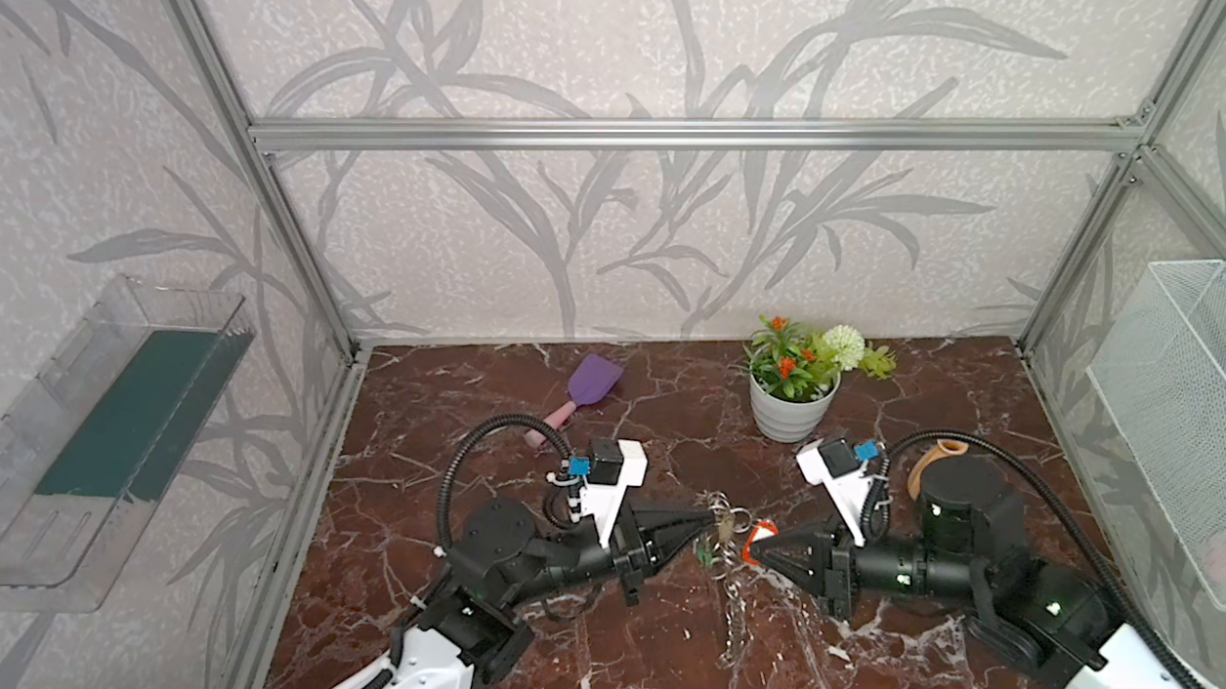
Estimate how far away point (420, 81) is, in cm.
92.3
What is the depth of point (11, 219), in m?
0.63
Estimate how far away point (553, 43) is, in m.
0.89
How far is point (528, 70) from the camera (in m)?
0.92
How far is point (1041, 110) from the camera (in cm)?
96.1
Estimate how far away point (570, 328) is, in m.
1.26
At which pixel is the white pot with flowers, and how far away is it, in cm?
(793, 378), 99.3 cm
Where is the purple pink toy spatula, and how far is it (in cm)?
(593, 378), 117.5 cm
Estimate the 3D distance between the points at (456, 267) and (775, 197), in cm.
51.2
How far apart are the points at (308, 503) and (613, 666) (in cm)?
52.3
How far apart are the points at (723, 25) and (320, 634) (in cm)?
90.8
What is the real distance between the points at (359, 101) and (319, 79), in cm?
5.1
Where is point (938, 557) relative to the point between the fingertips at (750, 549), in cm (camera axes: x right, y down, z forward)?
13.9, -1.1, -8.9
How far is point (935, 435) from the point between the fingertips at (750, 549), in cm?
19.3
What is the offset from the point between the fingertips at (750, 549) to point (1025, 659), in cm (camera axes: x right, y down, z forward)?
17.3, 4.6, -15.9
